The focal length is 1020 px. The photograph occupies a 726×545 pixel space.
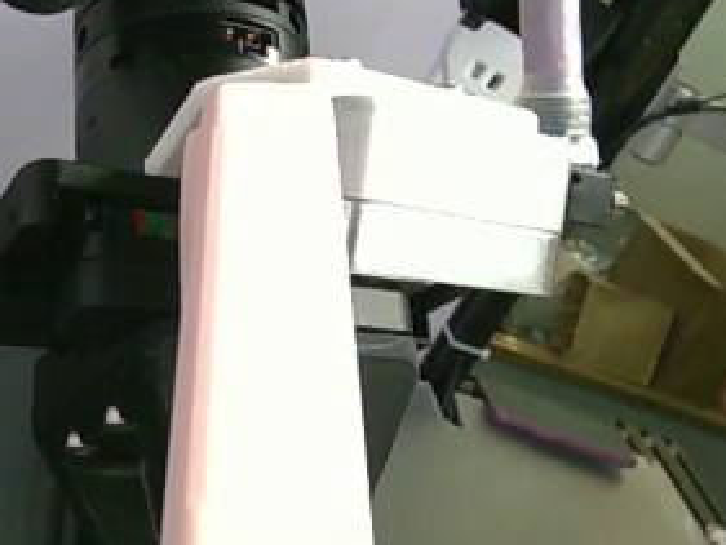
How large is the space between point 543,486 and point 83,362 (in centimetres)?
69.2

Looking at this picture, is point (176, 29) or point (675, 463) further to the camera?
point (675, 463)

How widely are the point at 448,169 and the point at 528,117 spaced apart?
0.62 inches

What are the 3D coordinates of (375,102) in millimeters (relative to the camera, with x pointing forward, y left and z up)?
(137, -1, 23)

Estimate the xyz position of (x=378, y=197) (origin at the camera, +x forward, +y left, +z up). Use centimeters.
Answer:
(13.7, -0.2, 1.0)

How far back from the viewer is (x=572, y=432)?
3.059 feet

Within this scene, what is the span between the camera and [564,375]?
11.180ft

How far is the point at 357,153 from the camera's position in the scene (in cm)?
13.8

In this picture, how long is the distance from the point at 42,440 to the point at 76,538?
357mm

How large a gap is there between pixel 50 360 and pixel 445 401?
67.6 cm

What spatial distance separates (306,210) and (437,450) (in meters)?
0.74

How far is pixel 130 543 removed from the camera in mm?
204

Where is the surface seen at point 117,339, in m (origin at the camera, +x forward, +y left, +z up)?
(0.183, 0.045, -0.012)

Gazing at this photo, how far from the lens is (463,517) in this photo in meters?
0.74

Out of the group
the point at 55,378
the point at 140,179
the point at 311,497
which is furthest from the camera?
the point at 55,378

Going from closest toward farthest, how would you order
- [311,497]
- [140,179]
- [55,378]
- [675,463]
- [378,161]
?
1. [311,497]
2. [378,161]
3. [140,179]
4. [55,378]
5. [675,463]

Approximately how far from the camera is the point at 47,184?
173mm

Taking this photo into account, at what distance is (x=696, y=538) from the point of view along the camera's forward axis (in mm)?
893

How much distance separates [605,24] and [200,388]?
0.43 metres

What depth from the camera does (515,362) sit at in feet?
10.93

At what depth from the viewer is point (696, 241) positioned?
10.692 feet

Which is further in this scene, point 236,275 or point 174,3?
point 174,3

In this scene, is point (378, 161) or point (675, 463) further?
point (675, 463)
